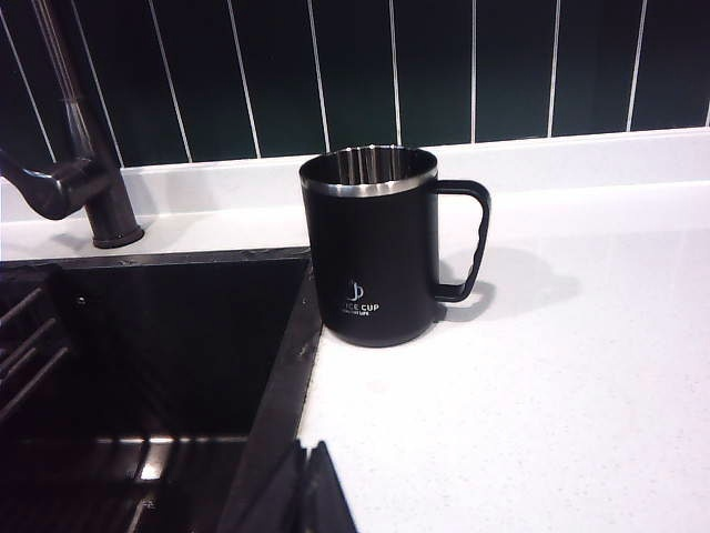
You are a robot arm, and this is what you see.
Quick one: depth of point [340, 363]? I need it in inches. 12.3
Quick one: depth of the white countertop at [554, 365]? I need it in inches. 11.5
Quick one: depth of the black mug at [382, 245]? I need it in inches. 11.3
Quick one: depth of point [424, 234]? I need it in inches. 12.0
